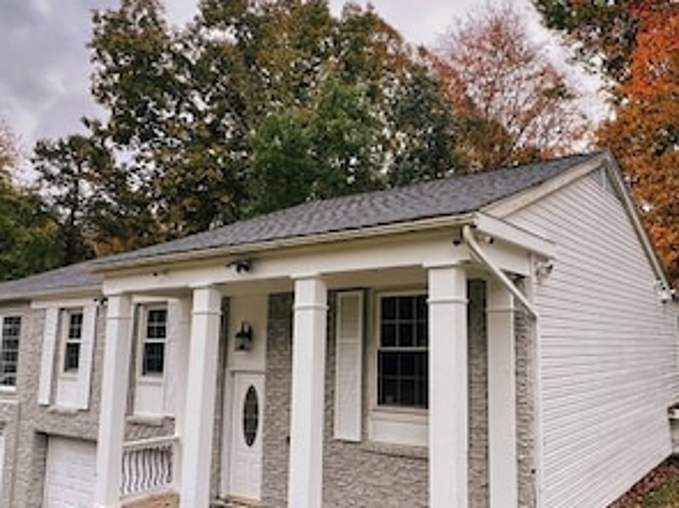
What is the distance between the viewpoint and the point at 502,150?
1950 centimetres

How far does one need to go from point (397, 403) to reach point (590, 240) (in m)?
3.49

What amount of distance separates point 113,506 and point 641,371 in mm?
8401

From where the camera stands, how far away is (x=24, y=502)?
1295cm

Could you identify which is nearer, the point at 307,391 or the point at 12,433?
the point at 307,391

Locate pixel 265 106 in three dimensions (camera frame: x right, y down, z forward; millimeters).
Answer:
(-2581, -5729, 23892)

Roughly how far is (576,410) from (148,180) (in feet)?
70.8

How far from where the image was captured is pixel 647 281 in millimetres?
10340

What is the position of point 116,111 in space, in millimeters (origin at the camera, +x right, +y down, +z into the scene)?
(-8559, -5689, 25517)

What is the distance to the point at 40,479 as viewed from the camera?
12831 mm

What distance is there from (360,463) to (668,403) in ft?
24.7

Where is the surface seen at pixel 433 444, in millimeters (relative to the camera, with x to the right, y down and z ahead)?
(864, 1667, 5052)

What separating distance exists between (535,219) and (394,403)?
2795 mm

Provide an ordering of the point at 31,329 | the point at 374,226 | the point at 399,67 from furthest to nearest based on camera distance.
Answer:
the point at 399,67 > the point at 31,329 > the point at 374,226

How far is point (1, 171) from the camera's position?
33.0m

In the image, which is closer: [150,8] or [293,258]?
[293,258]

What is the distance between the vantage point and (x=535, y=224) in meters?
6.32

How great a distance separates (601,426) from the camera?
24.8 feet

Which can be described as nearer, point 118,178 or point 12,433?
point 12,433

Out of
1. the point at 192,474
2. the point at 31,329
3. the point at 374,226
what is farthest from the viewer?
the point at 31,329

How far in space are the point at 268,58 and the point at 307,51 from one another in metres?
1.56

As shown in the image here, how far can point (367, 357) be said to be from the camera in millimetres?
7395

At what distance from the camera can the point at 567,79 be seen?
19.4 metres
